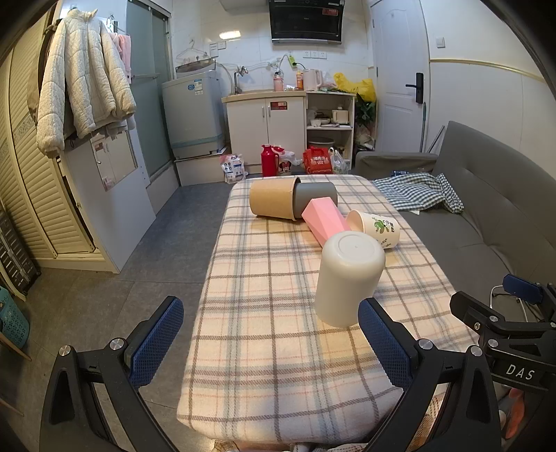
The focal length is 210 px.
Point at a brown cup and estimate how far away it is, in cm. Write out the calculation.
Pixel: (273, 202)
Opposite edges: (271, 216), (275, 178)
Size in the image = √((275 - 271)² + (216 - 178)²) = 38 px
True size ≈ 7.4 cm
Distance = focal length × true size / size in the image = 210 × 7.4 / 38 = 40.9 cm
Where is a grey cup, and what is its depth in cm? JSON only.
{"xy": [313, 194], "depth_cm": 38.1}
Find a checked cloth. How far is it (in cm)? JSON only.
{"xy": [278, 313], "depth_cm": 26.1}
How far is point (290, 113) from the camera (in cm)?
167.3
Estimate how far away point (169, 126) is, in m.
1.614
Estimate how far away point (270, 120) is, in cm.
170.8
